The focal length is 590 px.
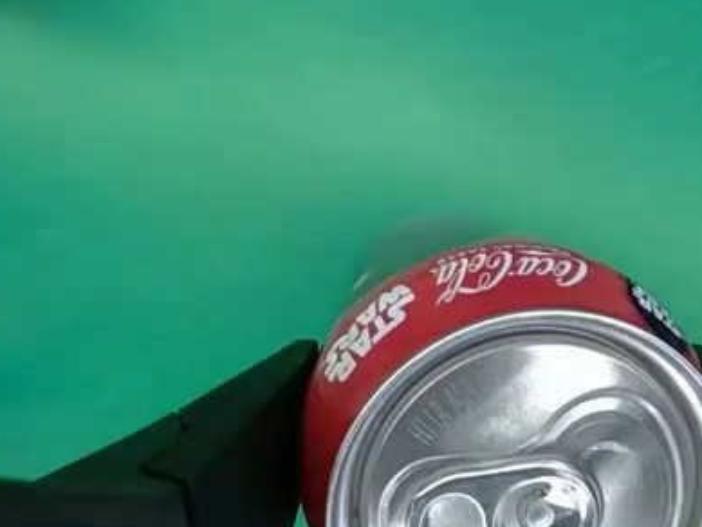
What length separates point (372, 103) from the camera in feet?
0.735

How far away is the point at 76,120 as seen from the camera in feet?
0.860

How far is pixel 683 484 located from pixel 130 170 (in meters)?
0.238

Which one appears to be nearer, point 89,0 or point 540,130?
point 540,130

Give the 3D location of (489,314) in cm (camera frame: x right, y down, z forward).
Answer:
(1.8, 0.6, 7.2)

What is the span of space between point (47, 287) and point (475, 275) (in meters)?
0.244

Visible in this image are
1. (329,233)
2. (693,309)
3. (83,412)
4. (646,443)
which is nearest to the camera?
(646,443)

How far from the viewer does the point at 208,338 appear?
0.836ft

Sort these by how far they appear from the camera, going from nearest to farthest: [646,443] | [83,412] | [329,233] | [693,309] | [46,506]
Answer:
1. [46,506]
2. [646,443]
3. [693,309]
4. [329,233]
5. [83,412]

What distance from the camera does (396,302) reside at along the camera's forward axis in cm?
8.2

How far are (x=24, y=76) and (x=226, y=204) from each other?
0.106 m

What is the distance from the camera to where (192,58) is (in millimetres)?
245

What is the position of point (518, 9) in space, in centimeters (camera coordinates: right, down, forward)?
(6.1, -9.2, 20.5)

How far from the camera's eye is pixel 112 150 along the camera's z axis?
0.258 m

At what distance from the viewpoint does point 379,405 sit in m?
0.073

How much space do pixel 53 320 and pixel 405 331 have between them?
241mm

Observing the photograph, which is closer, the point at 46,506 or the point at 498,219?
the point at 46,506

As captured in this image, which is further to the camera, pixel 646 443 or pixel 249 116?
pixel 249 116

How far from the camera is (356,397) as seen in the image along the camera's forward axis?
75 mm

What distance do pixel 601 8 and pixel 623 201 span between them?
0.070 metres

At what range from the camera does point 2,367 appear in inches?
11.17

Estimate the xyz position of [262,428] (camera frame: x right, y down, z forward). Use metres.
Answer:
(-0.012, 0.022, 0.081)

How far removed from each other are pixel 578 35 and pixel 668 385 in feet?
0.551
